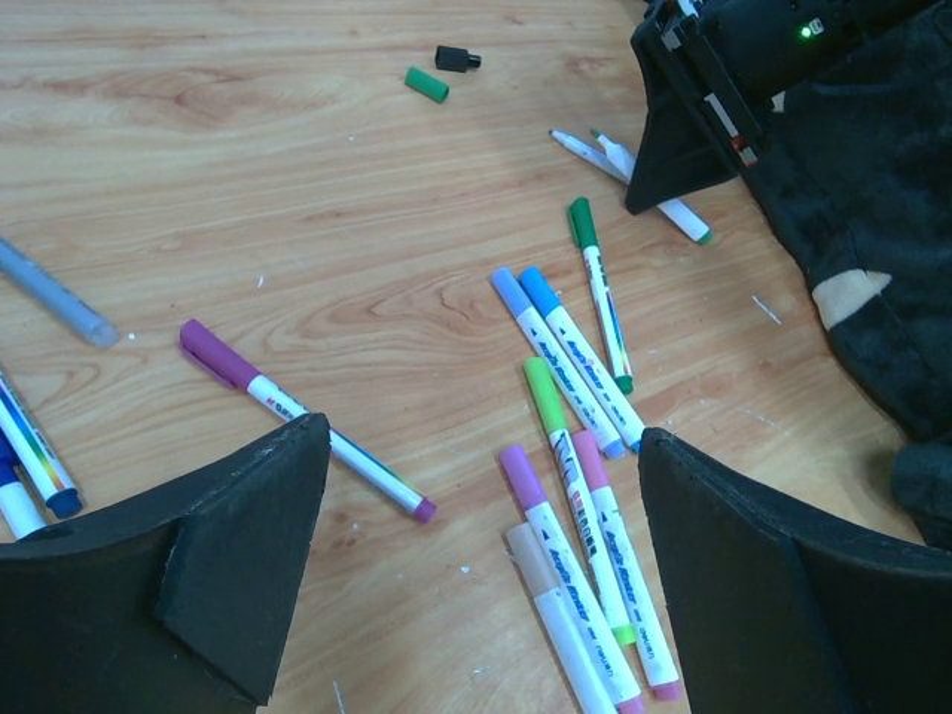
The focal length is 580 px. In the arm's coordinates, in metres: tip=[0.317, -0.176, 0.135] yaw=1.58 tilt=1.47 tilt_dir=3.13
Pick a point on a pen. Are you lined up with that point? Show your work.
Pen: at (197, 341)
Spot straight below the gripper: (411, 560)
Error right in the picture ≈ -0.108 m
Error up in the picture ≈ 0.082 m
Picture right, in the arm's axes = (cos(yaw), sin(yaw)) = (cos(1.58), sin(1.58)) = (-0.009, 1.000)
Picture up, in the arm's axes = (-sin(yaw), cos(yaw)) = (-1.000, -0.009)
Move = error right × picture right + error up × picture up = -0.108 × (-0.009, 1.000) + 0.082 × (-1.000, -0.009) = (-0.081, -0.109) m
New position = tip + move = (0.317, -0.176) + (-0.081, -0.109) = (0.236, -0.285) m
Length of the move = √((-0.081)² + (-0.109)²) = 0.136 m
Lined up (within 0.02 m)? 0.136 ≥ 0.02, so no
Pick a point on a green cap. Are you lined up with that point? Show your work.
Green cap: at (537, 371)
Spot straight below the gripper: (411, 560)
Error right in the picture ≈ 0.055 m
Error up in the picture ≈ 0.099 m
Picture right, in the arm's axes = (cos(yaw), sin(yaw)) = (cos(1.58), sin(1.58)) = (-0.009, 1.000)
Picture up, in the arm's axes = (-sin(yaw), cos(yaw)) = (-1.000, -0.009)
Move = error right × picture right + error up × picture up = 0.055 × (-0.009, 1.000) + 0.099 × (-1.000, -0.009) = (-0.099, 0.054) m
New position = tip + move = (0.317, -0.176) + (-0.099, 0.054) = (0.218, -0.122) m
Length of the move = √((-0.099)² + 0.054²) = 0.113 m
Lined up (within 0.02 m)? 0.113 ≥ 0.02, so no
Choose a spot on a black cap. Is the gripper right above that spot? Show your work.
Black cap: at (451, 58)
Spot straight below the gripper: (411, 560)
Error right in the picture ≈ -0.010 m (measured parallel to the ground, though from here the point appears right of the landing spot)
Error up in the picture ≈ 0.353 m
Picture right, in the arm's axes = (cos(yaw), sin(yaw)) = (cos(1.58), sin(1.58)) = (-0.009, 1.000)
Picture up, in the arm's axes = (-sin(yaw), cos(yaw)) = (-1.000, -0.009)
Move = error right × picture right + error up × picture up = -0.010 × (-0.009, 1.000) + 0.353 × (-1.000, -0.009) = (-0.353, -0.013) m
New position = tip + move = (0.317, -0.176) + (-0.353, -0.013) = (-0.036, -0.189) m
Length of the move = √((-0.353)² + (-0.013)²) = 0.353 m
Lined up (within 0.02 m)? 0.353 ≥ 0.02, so no
